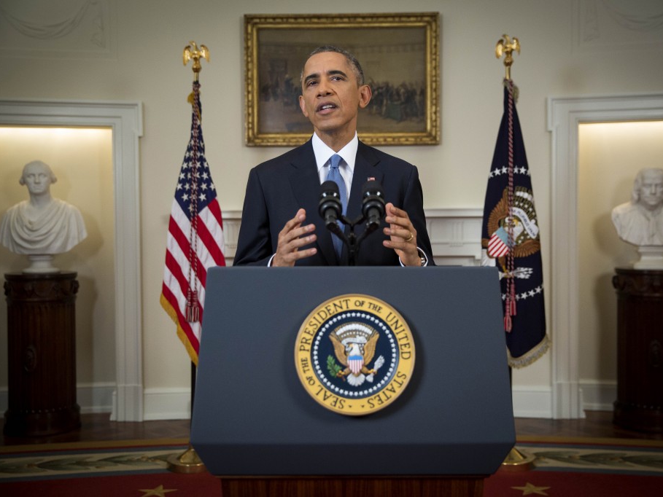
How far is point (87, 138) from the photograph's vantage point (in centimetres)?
568

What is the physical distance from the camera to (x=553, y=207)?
527 cm

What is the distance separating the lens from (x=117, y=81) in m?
5.32

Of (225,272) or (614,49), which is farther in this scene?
(614,49)

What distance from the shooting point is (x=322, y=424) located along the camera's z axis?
1314mm

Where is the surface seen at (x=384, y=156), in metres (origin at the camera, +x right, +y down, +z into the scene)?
(0.17, -0.29, 2.16)

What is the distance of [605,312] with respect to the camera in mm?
5693

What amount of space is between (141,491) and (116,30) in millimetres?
3456

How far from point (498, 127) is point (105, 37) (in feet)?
10.3

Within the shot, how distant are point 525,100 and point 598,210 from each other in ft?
3.84

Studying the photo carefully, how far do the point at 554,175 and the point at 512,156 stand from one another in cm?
95

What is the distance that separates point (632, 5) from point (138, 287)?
14.4ft

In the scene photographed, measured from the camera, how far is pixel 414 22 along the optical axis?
17.2ft

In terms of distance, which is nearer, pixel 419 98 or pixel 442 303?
pixel 442 303

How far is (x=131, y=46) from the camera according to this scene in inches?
209

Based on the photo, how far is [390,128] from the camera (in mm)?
5323

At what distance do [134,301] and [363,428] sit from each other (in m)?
4.34

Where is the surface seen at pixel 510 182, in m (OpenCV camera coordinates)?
(1.17, -0.43, 4.41)

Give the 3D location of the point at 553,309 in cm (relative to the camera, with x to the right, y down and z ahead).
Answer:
(173, 48, 529)

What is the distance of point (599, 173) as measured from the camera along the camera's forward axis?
5655 millimetres
